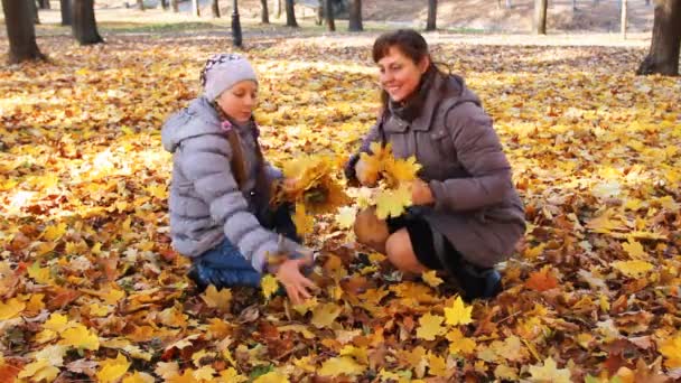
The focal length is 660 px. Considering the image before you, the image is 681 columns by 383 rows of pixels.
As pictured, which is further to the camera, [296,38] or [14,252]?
[296,38]

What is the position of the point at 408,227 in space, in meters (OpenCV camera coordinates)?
(0.32, 0.17, 3.16)

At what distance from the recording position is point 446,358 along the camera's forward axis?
2635 millimetres

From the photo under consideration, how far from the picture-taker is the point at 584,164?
5355 mm

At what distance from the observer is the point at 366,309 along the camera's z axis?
10.1 feet

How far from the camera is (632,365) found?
2535 millimetres

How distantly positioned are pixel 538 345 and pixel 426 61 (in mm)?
1305

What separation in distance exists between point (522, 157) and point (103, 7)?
53049mm

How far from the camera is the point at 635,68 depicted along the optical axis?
37.9ft

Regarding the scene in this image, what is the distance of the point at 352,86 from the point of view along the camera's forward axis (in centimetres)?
981

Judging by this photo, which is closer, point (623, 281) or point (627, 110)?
point (623, 281)

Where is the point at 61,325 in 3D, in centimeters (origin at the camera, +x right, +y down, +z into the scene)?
(-119, 57, 283)

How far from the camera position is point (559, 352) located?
2686 millimetres

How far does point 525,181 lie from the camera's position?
190 inches

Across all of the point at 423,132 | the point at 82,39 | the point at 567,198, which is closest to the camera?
the point at 423,132

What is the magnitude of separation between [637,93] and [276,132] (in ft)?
15.8

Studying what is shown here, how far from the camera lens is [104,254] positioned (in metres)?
3.74

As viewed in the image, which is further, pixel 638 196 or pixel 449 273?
pixel 638 196

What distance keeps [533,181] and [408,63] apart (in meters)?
2.38

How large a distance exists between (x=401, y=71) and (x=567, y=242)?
154 cm

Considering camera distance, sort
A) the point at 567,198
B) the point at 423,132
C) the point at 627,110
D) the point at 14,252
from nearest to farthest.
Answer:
the point at 423,132
the point at 14,252
the point at 567,198
the point at 627,110

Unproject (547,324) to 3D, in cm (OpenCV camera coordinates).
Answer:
(89, 57, 284)

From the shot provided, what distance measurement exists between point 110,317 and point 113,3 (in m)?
59.5
